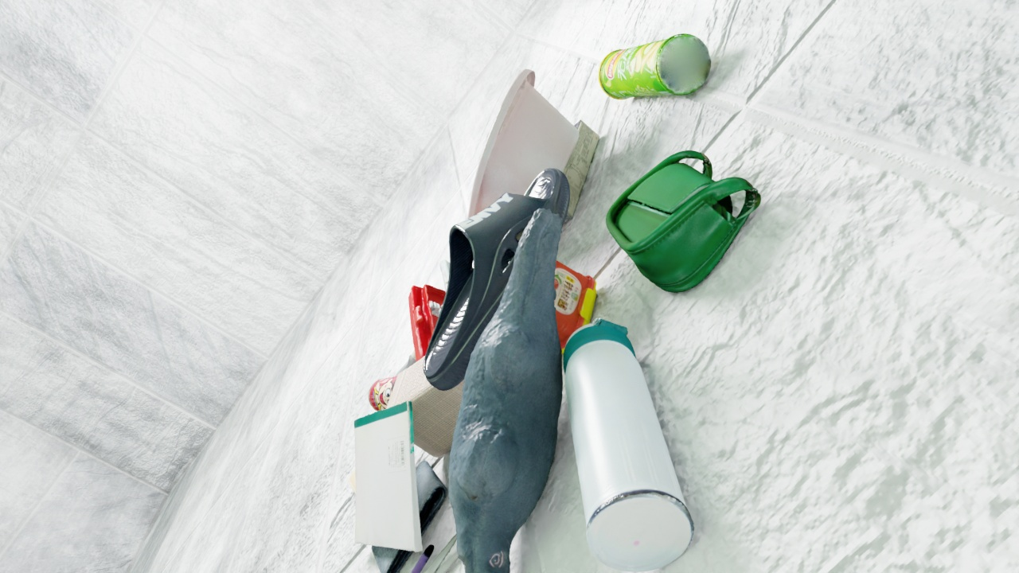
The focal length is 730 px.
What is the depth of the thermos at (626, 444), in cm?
55.1
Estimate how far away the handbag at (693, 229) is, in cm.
66.6
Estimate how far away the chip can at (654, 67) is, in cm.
96.4
